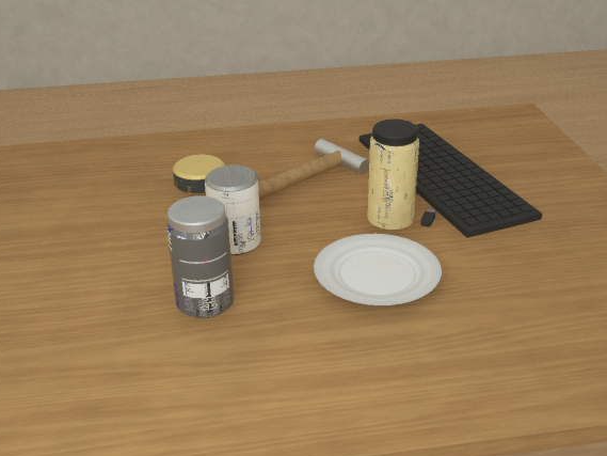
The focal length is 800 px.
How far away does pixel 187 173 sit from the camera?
1.276m

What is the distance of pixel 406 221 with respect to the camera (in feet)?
3.867

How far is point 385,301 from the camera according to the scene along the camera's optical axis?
1016 mm

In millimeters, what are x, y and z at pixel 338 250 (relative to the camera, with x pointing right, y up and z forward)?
(49, -31, 1121)

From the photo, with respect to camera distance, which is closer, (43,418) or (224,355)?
(43,418)

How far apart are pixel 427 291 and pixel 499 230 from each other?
215 mm

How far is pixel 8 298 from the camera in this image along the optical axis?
41.47 inches

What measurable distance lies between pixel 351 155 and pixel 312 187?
0.095m

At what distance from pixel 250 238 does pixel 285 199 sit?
165mm

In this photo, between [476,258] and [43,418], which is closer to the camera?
[43,418]

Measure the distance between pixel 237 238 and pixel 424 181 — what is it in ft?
1.122

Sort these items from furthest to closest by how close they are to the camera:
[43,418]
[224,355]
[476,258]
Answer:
[476,258] > [224,355] > [43,418]

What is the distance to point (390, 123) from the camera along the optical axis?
1143 millimetres

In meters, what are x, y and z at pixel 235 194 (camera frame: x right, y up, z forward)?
(-0.092, 0.045, 1.080)

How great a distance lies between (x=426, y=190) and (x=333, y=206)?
5.87 inches

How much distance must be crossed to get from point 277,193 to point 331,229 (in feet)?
0.452

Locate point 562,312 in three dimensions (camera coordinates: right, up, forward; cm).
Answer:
(32.8, -10.7, 101.4)

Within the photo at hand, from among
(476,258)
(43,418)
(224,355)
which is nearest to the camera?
(43,418)

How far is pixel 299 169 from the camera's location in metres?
1.305

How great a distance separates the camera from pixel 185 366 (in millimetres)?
934

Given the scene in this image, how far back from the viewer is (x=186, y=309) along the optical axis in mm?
1004

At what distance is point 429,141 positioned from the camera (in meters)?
1.406

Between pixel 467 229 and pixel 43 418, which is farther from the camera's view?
pixel 467 229
